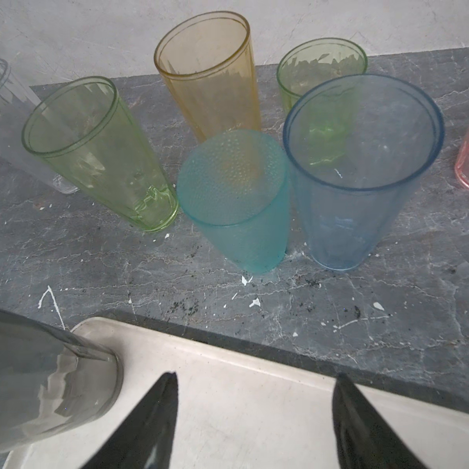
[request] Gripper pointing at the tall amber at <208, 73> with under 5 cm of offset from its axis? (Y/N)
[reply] N
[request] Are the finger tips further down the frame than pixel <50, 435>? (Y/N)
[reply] N
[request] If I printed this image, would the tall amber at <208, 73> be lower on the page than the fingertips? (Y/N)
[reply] N
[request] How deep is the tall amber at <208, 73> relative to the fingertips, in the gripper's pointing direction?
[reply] 16.6 cm
